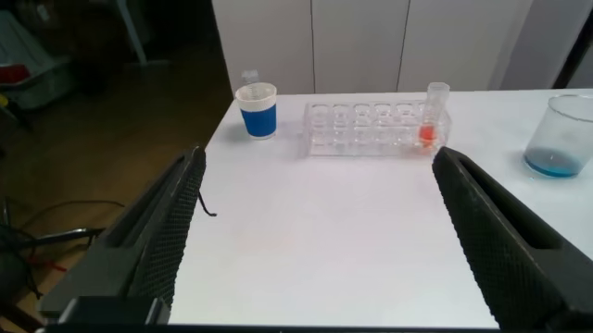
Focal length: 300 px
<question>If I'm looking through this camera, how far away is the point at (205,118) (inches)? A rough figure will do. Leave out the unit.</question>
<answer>86</answer>
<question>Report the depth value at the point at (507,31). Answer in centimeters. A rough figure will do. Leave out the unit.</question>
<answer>99</answer>
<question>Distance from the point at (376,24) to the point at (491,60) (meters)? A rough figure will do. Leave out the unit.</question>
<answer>0.47</answer>
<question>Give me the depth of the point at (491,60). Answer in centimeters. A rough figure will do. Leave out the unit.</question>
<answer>106</answer>
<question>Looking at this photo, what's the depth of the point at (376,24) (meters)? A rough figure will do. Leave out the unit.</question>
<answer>1.27</answer>
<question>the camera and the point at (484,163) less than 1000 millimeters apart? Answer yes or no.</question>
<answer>yes</answer>
